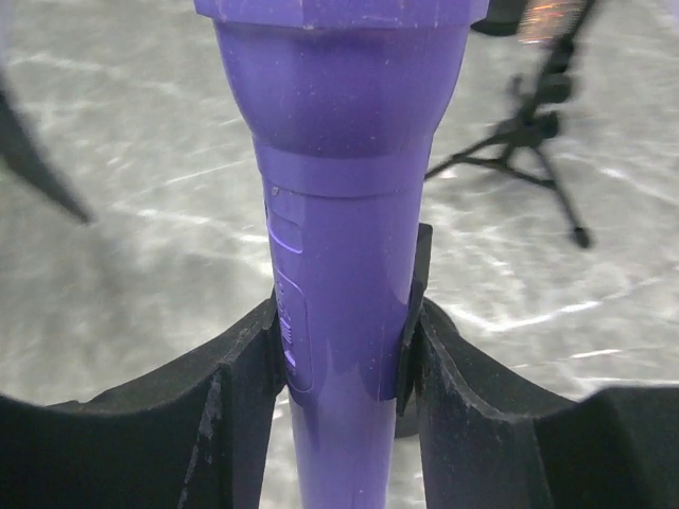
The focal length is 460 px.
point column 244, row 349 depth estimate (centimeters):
10
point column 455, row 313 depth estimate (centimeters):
39
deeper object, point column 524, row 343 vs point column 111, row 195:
point column 111, row 195
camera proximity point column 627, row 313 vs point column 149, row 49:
point column 627, row 313
